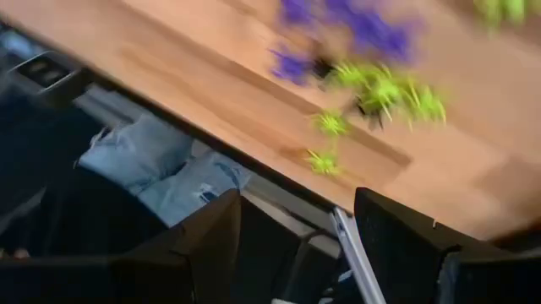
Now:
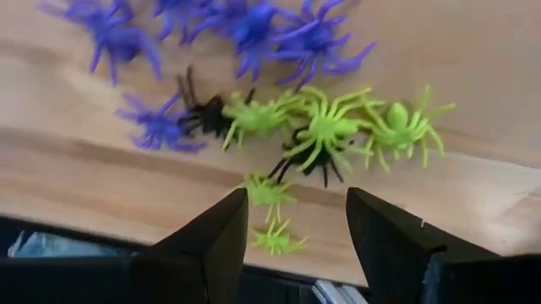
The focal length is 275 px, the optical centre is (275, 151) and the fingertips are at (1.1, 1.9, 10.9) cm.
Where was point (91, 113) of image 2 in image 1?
[253, 47]
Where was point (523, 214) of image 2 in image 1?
[489, 188]
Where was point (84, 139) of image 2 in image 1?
[236, 61]
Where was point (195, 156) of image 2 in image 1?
[298, 88]
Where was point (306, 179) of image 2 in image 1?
[361, 121]
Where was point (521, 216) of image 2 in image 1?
[489, 191]
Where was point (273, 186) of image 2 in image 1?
[338, 120]
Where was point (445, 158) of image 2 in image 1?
[445, 127]
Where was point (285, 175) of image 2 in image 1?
[348, 114]
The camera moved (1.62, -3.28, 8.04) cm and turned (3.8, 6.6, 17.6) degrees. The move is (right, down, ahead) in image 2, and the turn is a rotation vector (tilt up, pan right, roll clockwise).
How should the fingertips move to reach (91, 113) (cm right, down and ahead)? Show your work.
Match in image 1: (253, 47)
Lens distortion: small
Without the rotation = (253, 47) rotated by (-3.8, -6.6, -17.6) degrees = (194, 81)
Shift in x = 194 - 91 = 103 px
Pixels from centre = 194 - 275 = -81 px
Depth = (focal length * move right - pixels from centre * move ahead) / shift = (275 * 1.62 - (-81) * 8.04) / 103 = (445.5 - (-651.24)) / 103 = 1096.74 / 103 = 10.6 cm
Right of the camera = (x - centre x) * depth / focal length = (91 - 275) * 10.6 / 275 = -7.1 cm
Down from the camera = (y - centre y) * depth / focal length = (113 - 151) * 10.6 / 275 = -1.5 cm
Offset = (right, down, depth) - fingertips = (-7.1, -1.5, 10.6) - (1.1, 1.9, 10.9) = (-8.2, -3.4, -0.3) cm
Is that point where the fingertips would close? no
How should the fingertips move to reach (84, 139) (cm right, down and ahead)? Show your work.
Match in image 1: (236, 61)
Lens distortion: small
Without the rotation = (236, 61) rotated by (-3.8, -6.6, -17.6) degrees = (181, 99)
Shift in x = 181 - 84 = 97 px
Pixels from centre = 181 - 275 = -94 px
Depth = (focal length * move right - pixels from centre * move ahead) / shift = (275 * 1.62 - (-94) * 8.04) / 97 = (445.5 - (-755.76)) / 97 = 1201.26 / 97 = 12.4 cm
Right of the camera ~ -8.8 cm
Down from the camera ~ -0.5 cm
Offset = (right, down, depth) - fingertips = (-8.8, -0.5, 12.4) - (1.1, 1.9, 10.9) = (-9.9, -2.4, 1.5) cm
Is that point where the fingertips would close? no
